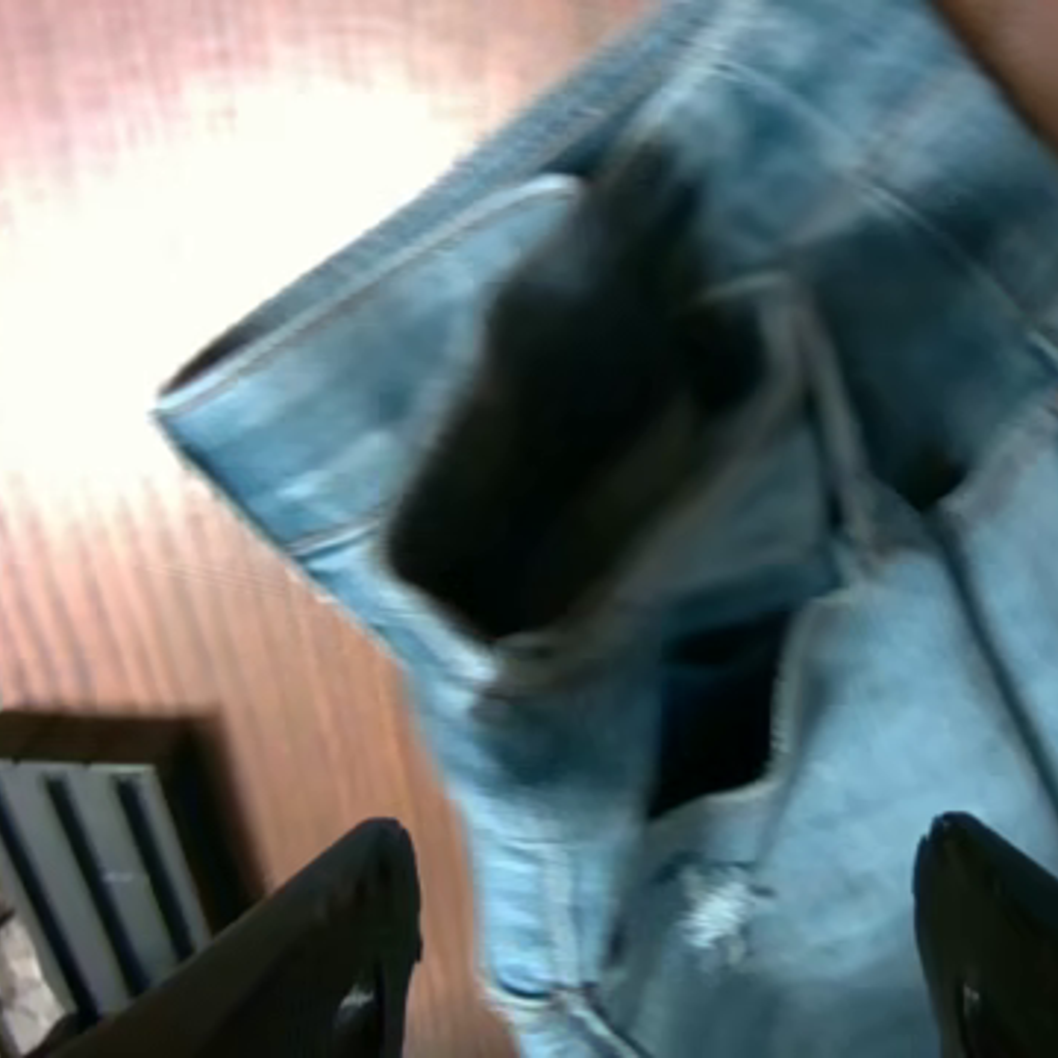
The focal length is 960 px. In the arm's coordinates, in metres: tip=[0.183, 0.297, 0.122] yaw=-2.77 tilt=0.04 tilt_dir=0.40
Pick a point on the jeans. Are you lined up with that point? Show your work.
Jeans: pixel (938, 612)
Spot straight below the gripper: (691, 415)
Offset right in the image: about 0.058 m
Offset up in the image: about -0.041 m
Image right, in the arm's axes = (cos(yaw), sin(yaw)) = (cos(-2.77), sin(-2.77)) = (-0.932, -0.363)
Image up, in the arm's axes = (-sin(yaw), cos(yaw)) = (0.363, -0.932)
Move = offset right * image right + offset up * image up = 0.058 * (-0.932, -0.363) + (-0.041) * (0.363, -0.932) = (-0.069, 0.017) m
Goal = tip + move = (0.183, 0.297) + (-0.069, 0.017) = (0.114, 0.314) m
Distance to move = sqrt((-0.069)^2 + 0.017^2) = 0.071 m
Lined up (within 0.02 m)? 0.071 >= 0.02, so no
